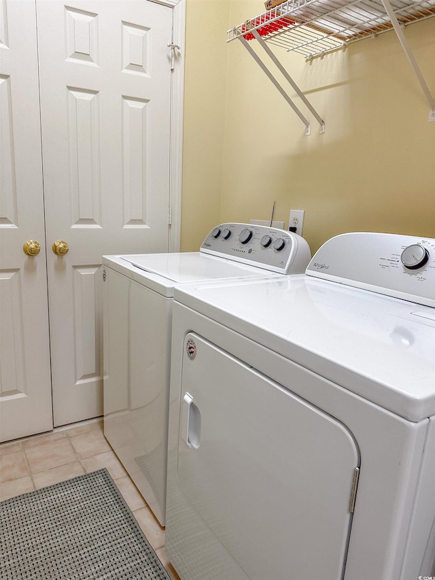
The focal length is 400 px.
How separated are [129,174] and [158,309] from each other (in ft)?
3.06

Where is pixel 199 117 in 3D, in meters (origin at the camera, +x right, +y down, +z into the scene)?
(-0.09, -0.89, 2.06)

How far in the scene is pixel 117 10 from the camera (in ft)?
5.66

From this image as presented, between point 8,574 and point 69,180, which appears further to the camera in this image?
point 69,180

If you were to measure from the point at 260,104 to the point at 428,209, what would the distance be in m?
1.00

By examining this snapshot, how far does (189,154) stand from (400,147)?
110cm

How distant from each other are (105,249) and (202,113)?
87 cm

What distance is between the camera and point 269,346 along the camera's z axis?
77cm

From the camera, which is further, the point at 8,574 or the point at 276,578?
the point at 8,574

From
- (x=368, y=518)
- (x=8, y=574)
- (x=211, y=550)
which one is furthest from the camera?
(x=8, y=574)

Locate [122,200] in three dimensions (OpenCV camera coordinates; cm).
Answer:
(-46, -43, 192)

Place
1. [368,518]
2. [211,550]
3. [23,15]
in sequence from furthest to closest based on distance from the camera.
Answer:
[23,15], [211,550], [368,518]

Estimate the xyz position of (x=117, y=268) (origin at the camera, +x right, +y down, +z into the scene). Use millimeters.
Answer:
(-391, -83, 1564)

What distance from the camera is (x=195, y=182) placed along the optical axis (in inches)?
83.4

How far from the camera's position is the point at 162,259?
166cm

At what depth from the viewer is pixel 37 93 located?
64.7 inches

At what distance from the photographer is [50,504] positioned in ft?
5.00

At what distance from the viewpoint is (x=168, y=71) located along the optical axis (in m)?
1.92

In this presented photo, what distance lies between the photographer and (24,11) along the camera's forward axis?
156 centimetres

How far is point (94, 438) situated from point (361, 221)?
5.10 feet

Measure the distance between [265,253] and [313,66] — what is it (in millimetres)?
763

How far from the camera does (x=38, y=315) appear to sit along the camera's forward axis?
71.6 inches

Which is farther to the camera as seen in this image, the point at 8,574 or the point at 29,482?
the point at 29,482
